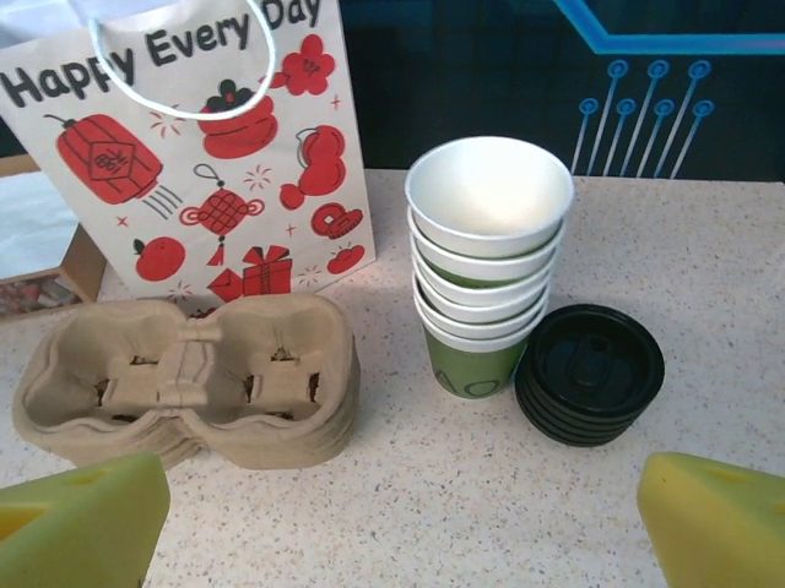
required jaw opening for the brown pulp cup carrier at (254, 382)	9.7cm.
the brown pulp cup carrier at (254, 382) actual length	21.7cm.
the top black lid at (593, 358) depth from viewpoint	34.9cm.
